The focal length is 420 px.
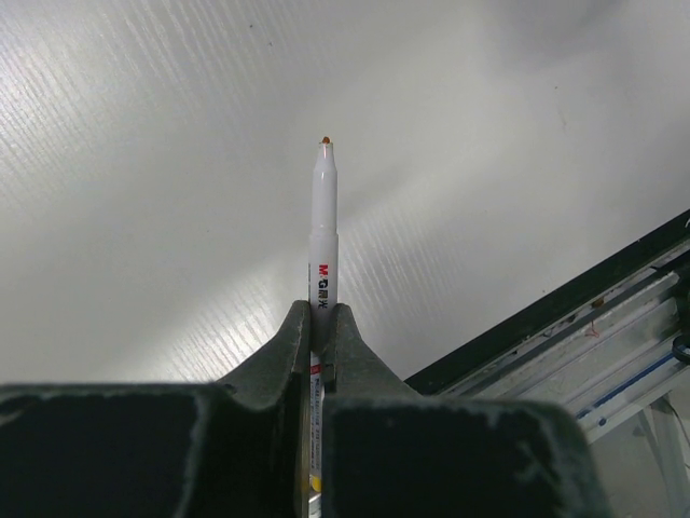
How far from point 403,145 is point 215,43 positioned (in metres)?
0.101

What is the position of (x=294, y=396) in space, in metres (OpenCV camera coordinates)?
(-0.009, 0.024, 0.074)

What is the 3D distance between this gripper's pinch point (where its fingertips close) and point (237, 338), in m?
0.092

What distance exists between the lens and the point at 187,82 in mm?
187

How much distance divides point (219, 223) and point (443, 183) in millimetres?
120

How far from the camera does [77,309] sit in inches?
7.68

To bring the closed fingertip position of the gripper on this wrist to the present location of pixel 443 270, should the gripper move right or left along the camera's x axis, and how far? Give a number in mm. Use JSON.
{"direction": "right", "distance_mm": 56}

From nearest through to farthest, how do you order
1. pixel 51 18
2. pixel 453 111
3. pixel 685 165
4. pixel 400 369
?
pixel 51 18 < pixel 453 111 < pixel 400 369 < pixel 685 165

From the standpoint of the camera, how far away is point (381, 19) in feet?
0.667

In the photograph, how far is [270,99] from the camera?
19.8cm

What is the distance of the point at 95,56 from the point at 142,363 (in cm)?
14.1

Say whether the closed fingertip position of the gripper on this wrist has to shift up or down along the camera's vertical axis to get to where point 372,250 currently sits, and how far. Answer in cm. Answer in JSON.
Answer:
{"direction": "up", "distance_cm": 2.5}

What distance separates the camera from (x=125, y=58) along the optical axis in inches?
7.05

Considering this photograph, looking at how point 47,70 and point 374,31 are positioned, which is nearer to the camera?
point 47,70

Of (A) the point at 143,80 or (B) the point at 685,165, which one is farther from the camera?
(B) the point at 685,165

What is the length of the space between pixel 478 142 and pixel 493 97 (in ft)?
0.083

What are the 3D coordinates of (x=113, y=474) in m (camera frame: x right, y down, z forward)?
(-0.017, 0.015, 0.030)

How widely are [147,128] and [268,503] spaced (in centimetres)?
17.5

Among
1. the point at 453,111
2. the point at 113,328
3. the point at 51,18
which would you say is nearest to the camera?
the point at 51,18

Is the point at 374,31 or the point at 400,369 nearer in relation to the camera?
the point at 374,31

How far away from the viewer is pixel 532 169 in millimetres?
244

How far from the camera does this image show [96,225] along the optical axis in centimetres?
19.0

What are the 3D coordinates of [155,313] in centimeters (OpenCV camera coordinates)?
(-9.2, 2.5, 20.5)

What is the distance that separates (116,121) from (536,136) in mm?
217

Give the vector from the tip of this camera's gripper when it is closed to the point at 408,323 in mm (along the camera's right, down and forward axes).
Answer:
(36, 17, 95)

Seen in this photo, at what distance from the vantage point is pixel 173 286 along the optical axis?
0.670ft

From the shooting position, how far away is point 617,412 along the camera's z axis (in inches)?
11.84
